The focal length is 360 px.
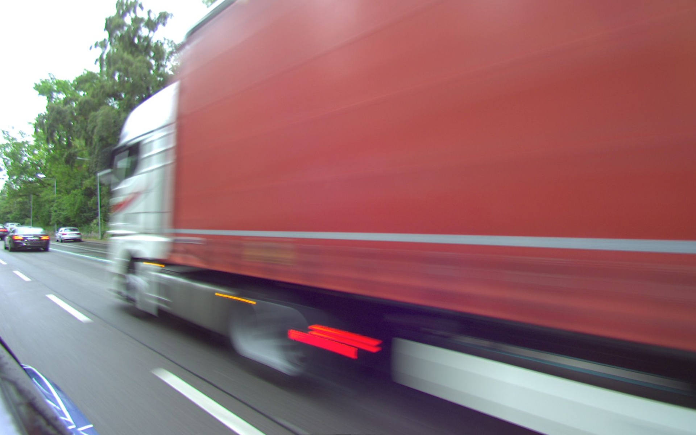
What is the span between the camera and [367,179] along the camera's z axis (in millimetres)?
2613

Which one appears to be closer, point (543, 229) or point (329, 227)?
point (543, 229)

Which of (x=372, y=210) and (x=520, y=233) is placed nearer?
(x=520, y=233)

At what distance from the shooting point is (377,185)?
2561 mm

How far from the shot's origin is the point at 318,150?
2985 millimetres

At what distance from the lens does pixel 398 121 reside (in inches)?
97.0

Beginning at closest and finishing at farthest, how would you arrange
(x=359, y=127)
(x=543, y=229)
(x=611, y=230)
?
1. (x=611, y=230)
2. (x=543, y=229)
3. (x=359, y=127)

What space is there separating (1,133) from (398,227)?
78265 millimetres

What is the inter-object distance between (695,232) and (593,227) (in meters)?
0.34

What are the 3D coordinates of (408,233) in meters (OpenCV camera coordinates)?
(0.42, 0.11, 2.27)

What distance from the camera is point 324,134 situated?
295 centimetres

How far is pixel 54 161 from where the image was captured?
166 feet

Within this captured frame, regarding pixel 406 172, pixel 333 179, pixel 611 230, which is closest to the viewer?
pixel 611 230

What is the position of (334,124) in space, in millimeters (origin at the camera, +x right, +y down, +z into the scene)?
(-65, -710, 2882)

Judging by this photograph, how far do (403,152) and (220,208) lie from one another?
3209 millimetres

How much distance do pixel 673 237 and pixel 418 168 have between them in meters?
1.30

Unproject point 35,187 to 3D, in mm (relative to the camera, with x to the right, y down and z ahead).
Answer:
(-54994, -5003, 64785)

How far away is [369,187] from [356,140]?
0.38m

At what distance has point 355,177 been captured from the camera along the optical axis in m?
2.73

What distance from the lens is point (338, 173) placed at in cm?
286

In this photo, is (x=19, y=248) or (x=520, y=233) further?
(x=19, y=248)

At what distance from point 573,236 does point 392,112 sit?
53.3 inches

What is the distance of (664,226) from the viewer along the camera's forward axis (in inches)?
58.4
